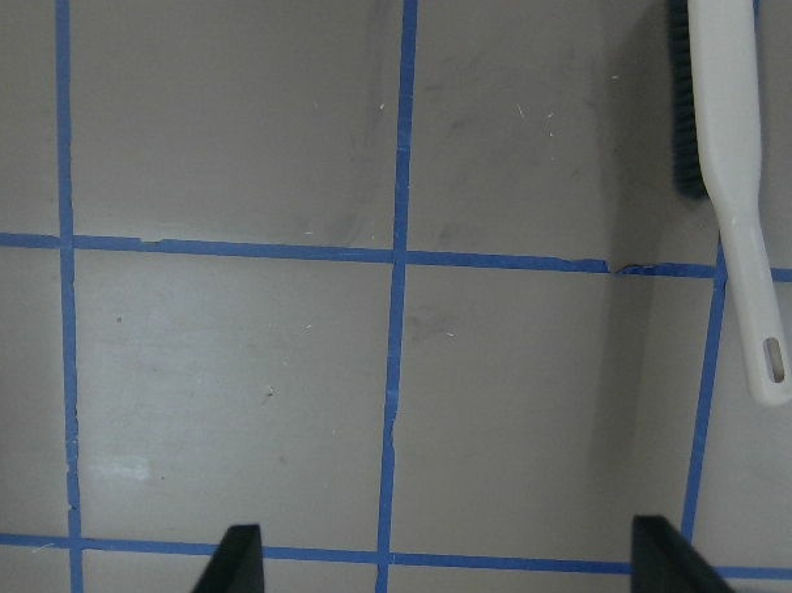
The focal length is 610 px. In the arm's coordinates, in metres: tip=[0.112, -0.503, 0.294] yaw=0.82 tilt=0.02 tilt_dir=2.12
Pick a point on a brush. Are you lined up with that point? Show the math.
Brush: at (710, 32)
Where the gripper would land: (415, 358)
Gap right in the image ≈ 0.184 m
Gap up in the image ≈ 0.210 m
Image right, in the arm's axes = (cos(yaw), sin(yaw)) = (cos(0.82), sin(0.82)) = (0.682, 0.731)
Image up, in the arm's axes = (-sin(yaw), cos(yaw)) = (-0.731, 0.682)
Move = gap right · image right + gap up · image up = 0.184 · (0.682, 0.731) + 0.210 · (-0.731, 0.682) = (-0.028, 0.278) m
Target = tip + move = (0.112, -0.503) + (-0.028, 0.278) = (0.084, -0.225) m
Length of the move = √((-0.028)² + 0.278²) = 0.279 m
Lined up (within 0.02 m)? 0.279 ≥ 0.02, so no
